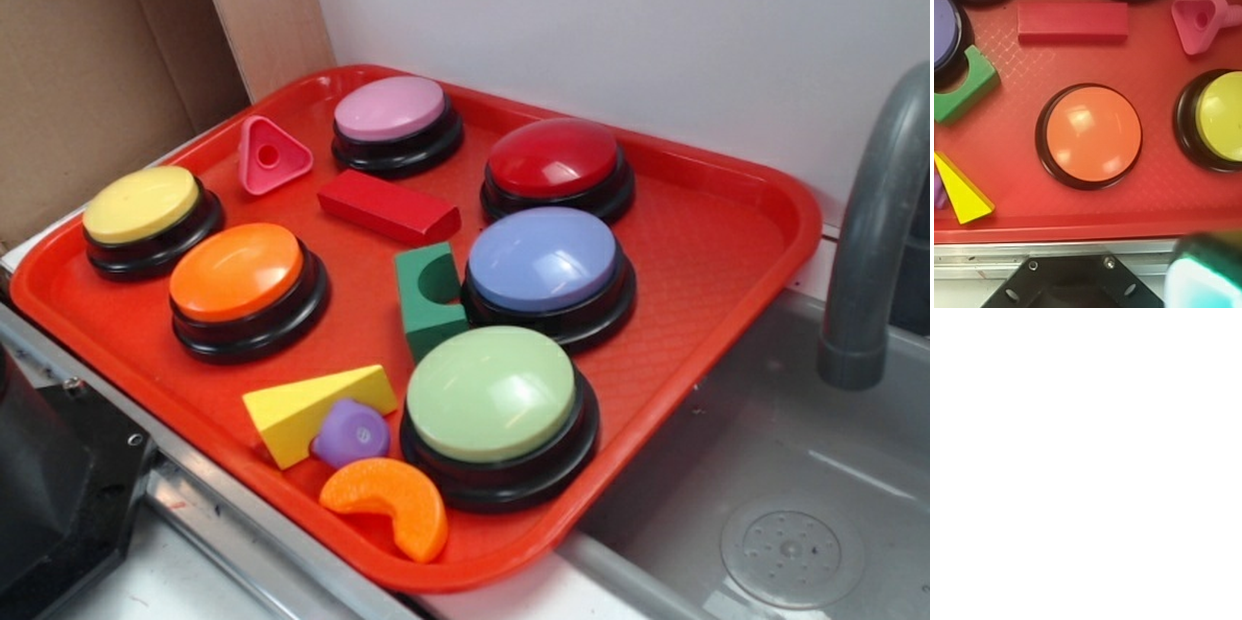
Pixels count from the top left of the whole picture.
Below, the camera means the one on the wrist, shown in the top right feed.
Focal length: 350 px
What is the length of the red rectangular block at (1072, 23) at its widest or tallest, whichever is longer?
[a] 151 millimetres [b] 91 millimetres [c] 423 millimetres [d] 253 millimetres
[b]
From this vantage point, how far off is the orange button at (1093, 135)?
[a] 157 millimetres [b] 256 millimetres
[b]
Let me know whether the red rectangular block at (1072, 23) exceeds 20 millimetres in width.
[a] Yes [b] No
[a]
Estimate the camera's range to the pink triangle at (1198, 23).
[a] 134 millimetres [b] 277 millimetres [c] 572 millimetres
[b]
